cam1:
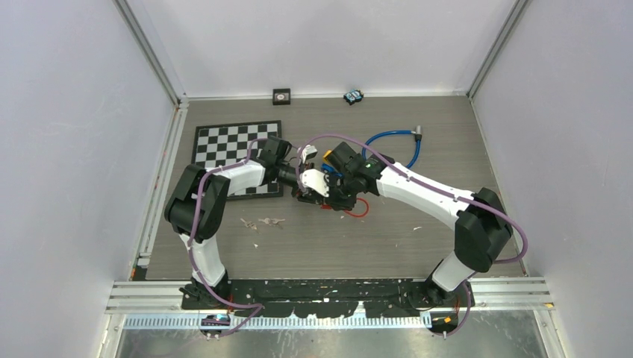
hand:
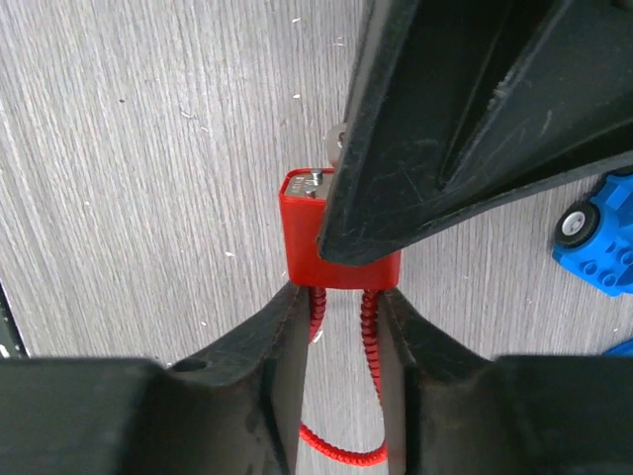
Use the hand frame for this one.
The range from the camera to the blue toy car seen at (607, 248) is 21.9 centimeters.
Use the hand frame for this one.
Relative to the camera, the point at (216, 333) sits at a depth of 26.9 centimeters.
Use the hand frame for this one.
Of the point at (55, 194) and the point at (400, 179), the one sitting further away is the point at (55, 194).
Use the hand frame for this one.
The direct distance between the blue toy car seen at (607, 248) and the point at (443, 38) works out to 20.5 centimeters.
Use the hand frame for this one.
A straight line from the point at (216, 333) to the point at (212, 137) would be 11.9 centimeters long.
